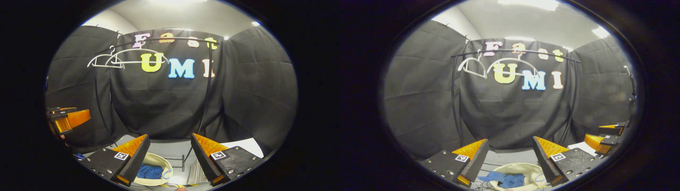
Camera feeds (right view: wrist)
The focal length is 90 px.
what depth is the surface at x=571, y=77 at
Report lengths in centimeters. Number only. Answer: 100.6
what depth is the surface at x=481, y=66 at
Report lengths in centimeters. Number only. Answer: 116.2
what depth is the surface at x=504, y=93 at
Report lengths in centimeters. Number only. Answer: 111.7
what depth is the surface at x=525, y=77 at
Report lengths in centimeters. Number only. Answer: 108.9
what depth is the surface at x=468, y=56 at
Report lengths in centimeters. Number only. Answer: 116.3
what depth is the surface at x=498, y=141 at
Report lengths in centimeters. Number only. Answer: 113.8
